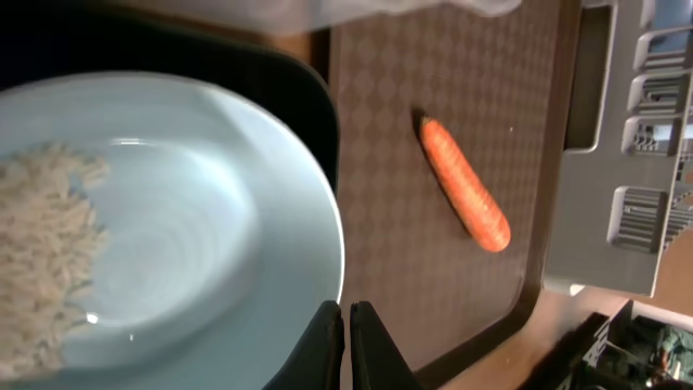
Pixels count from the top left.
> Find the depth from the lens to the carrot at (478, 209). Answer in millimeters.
The depth is 243 mm.
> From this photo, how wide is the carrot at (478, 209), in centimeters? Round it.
It measures about 2 cm.
